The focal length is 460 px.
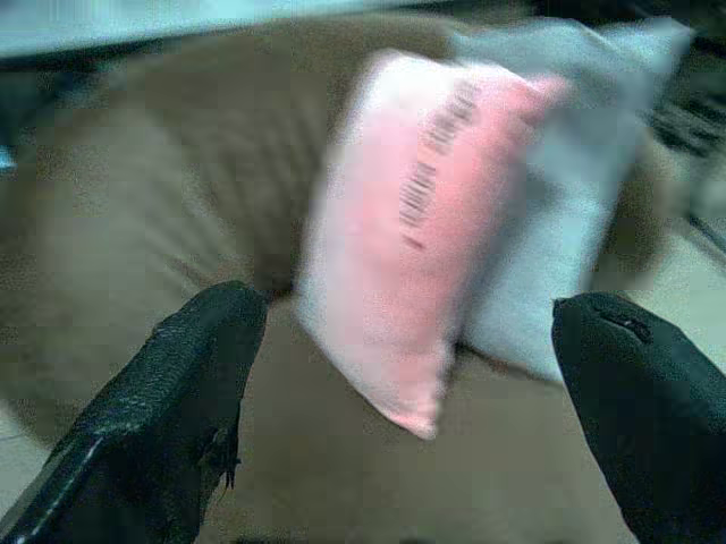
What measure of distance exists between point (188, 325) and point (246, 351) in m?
0.018

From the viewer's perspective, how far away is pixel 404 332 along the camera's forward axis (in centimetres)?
48.9

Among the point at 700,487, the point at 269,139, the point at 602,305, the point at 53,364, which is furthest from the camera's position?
the point at 269,139

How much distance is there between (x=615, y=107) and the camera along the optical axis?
19.72 inches

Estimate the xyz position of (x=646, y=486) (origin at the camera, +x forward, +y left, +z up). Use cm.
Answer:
(7.6, -4.5, -3.5)

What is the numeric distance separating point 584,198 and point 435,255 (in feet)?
0.668

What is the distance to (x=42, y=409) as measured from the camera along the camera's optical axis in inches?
18.04

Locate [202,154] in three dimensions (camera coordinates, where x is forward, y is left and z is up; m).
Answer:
(0.615, 0.222, 0.155)

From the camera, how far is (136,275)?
54.3cm

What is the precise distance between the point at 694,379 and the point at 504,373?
1.801 feet

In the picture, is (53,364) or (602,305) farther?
(53,364)

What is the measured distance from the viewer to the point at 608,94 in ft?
1.636

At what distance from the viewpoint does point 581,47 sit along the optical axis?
504 millimetres

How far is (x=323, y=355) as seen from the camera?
0.633m

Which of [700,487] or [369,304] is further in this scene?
[369,304]

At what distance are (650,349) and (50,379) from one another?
532mm

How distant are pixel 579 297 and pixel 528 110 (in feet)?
1.151

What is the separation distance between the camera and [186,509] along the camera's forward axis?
6.9cm

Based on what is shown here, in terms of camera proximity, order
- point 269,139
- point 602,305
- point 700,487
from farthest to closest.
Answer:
1. point 269,139
2. point 602,305
3. point 700,487

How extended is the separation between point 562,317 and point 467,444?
1.537ft

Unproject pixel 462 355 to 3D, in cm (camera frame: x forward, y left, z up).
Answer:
(61.4, -12.2, -11.1)

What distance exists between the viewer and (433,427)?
54.1 centimetres
